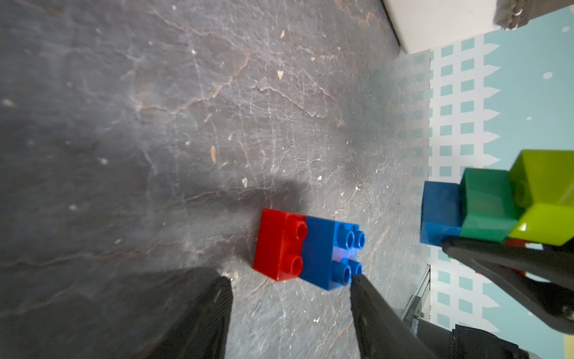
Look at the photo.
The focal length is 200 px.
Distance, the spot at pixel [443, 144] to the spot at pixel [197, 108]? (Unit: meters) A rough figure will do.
About 0.76 meters.
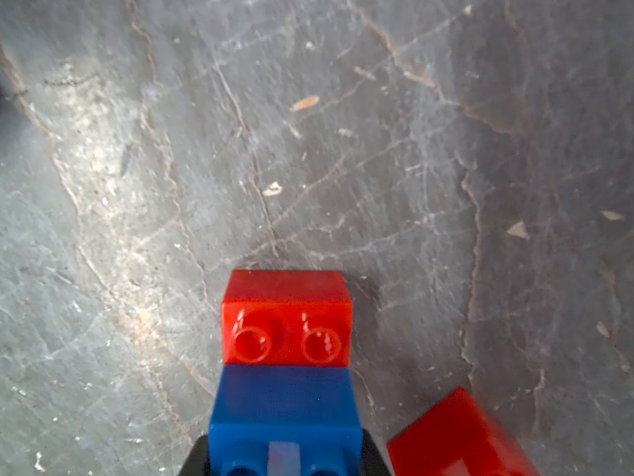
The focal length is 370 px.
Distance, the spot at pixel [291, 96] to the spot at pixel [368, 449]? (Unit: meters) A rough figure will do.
About 0.08 meters.
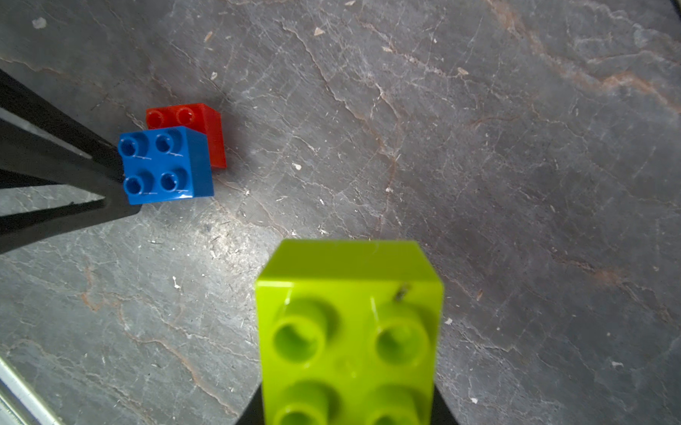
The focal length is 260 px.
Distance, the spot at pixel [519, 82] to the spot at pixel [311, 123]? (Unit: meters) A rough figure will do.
About 0.13 meters.
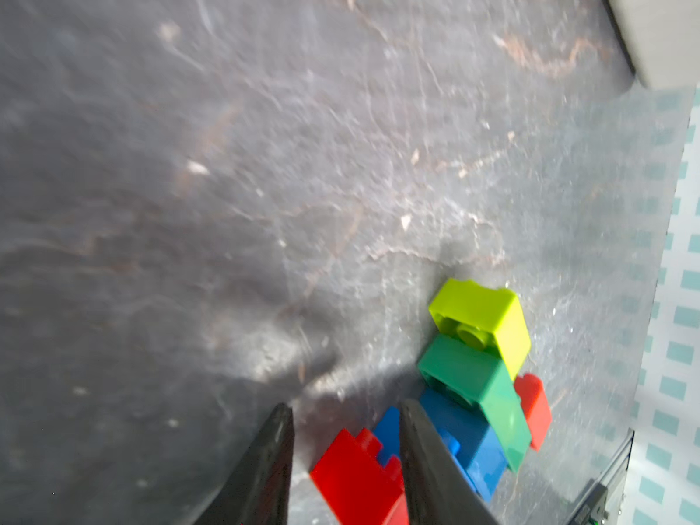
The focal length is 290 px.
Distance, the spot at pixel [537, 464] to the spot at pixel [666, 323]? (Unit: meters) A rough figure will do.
About 0.51 meters.
